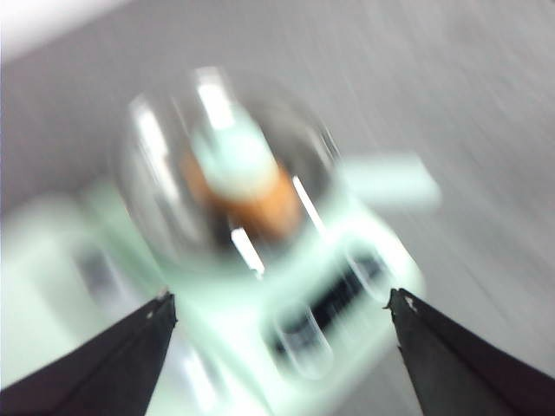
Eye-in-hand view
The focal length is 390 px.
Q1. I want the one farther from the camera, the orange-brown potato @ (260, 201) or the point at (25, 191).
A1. point at (25, 191)

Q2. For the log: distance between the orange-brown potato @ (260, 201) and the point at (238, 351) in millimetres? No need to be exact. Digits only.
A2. 121

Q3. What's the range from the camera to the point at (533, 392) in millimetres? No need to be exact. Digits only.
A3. 69

